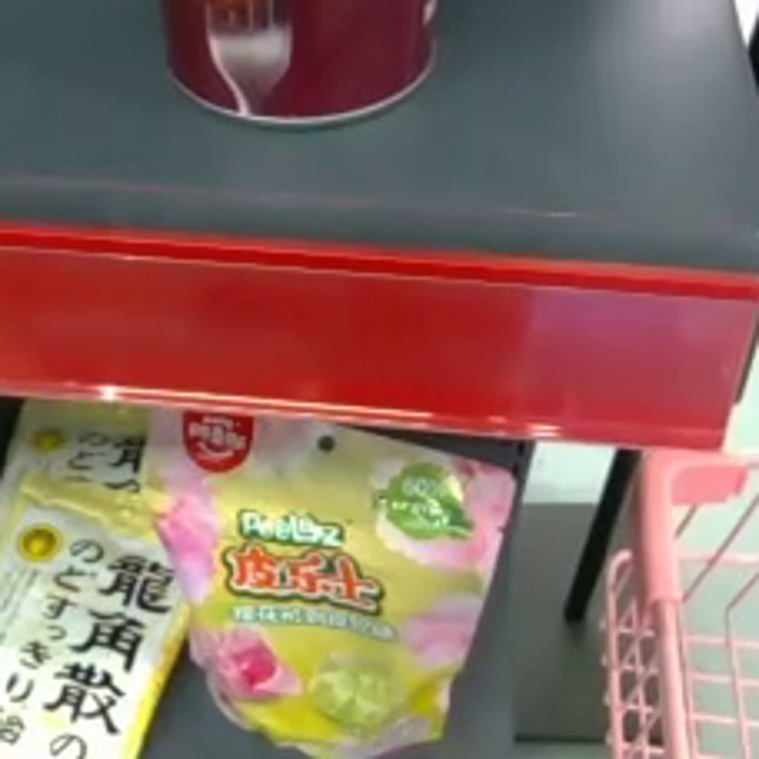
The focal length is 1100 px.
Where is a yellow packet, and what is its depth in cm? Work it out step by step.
Pixel: (327, 524)
Edge pixels: (169, 548), (474, 631)
Size in the image = sqrt((474 - 169)**2 + (631 - 548)**2) = 316 px
True size ~ 15.1 cm
Distance from the camera = focal length * true size / size in the image = 1100 * 15.1 / 316 = 52.6 cm
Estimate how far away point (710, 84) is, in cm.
25.5
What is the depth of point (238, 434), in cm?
50.4
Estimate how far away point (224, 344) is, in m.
0.24
